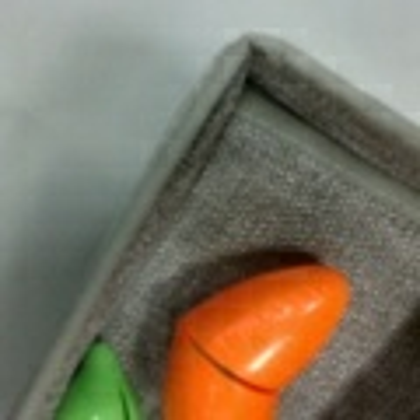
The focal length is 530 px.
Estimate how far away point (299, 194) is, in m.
0.164
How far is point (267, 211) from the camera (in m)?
0.166
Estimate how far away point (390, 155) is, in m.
0.136
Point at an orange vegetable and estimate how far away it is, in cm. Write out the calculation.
Pixel: (257, 341)
Edges: (173, 343), (320, 343)
Span in pixels = 320 - 173 = 147 px
Physical span ~ 4.2 cm
Depth = focal length * physical span / span in pixels = 530 * 4.2 / 147 = 15.1 cm
